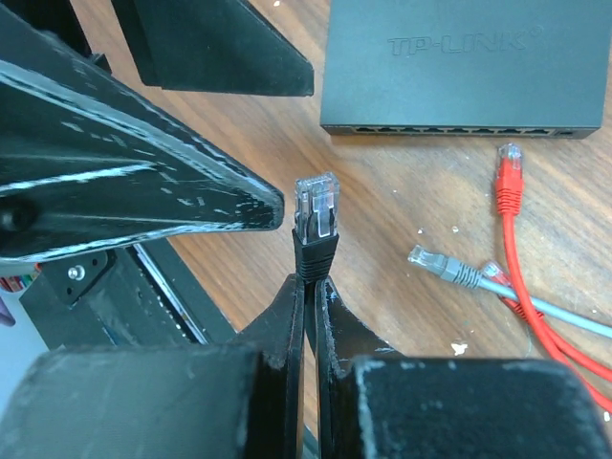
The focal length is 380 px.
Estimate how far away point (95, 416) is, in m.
0.030
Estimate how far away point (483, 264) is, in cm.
23.8
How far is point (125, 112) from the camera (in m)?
0.081
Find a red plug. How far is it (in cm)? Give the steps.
Location: (509, 185)
Endpoints: (509, 143), (509, 213)
Size in pixels = 213 - 143 = 70 px
Physical size: about 4.3 cm
Depth = focal length * physical size / size in pixels = 380 * 4.3 / 70 = 23.3 cm
